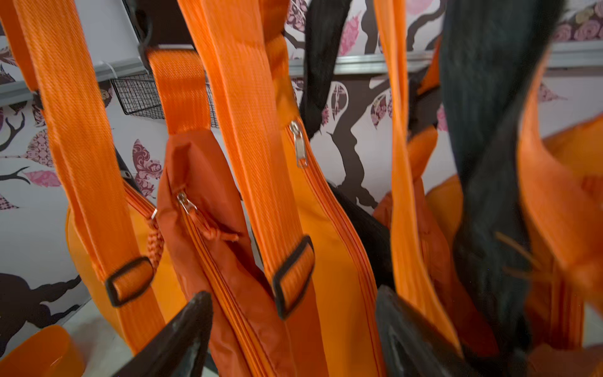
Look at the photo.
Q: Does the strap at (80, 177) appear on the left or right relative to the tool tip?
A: Left
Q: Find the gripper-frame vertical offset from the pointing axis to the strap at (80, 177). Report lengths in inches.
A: Up by 1.3in
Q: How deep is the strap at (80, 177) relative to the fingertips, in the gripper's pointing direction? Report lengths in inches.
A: 2.0in
